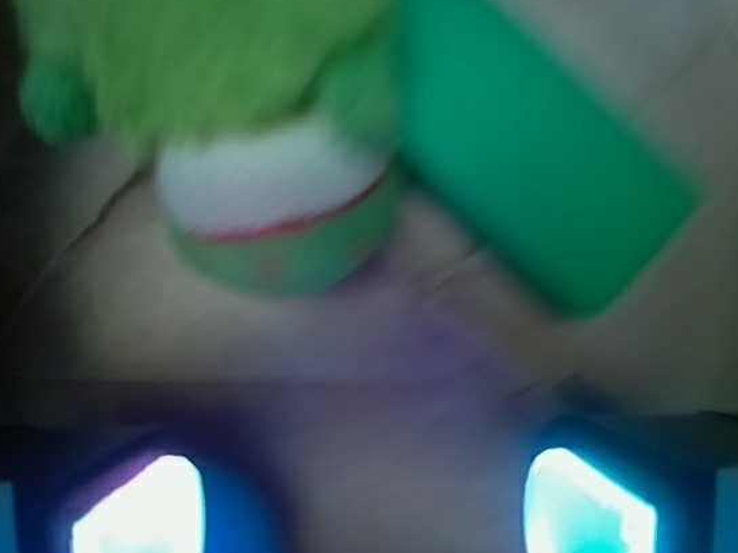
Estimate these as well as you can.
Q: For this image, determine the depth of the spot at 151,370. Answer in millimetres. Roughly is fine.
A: ~88mm
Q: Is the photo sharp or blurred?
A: The photo is blurred.
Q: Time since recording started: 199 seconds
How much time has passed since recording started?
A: 199 seconds
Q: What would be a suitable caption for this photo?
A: A blurry view of a fuzzy green-topped object beside a plain green rectangular one, with bright lights glowing at the bottom.
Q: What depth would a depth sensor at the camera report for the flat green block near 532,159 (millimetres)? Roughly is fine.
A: ~72mm
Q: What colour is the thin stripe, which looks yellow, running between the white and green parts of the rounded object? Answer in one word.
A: Red
